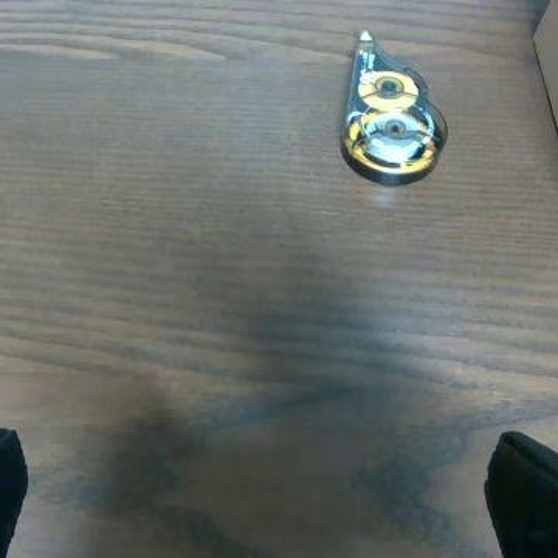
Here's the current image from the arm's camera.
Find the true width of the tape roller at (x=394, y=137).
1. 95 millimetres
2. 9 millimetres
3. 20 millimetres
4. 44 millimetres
4
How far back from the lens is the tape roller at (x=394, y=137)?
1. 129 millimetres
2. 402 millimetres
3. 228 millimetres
3
